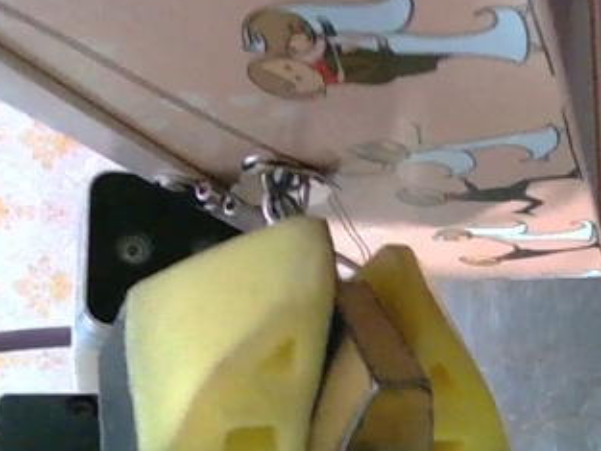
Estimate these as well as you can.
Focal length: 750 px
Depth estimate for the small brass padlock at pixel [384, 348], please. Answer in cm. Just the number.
9.4

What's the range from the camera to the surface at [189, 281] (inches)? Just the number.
4.4

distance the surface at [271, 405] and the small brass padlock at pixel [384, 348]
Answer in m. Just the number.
0.017

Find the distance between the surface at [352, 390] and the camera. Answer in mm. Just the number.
93

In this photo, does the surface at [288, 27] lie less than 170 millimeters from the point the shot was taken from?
yes

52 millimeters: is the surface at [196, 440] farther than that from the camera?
yes

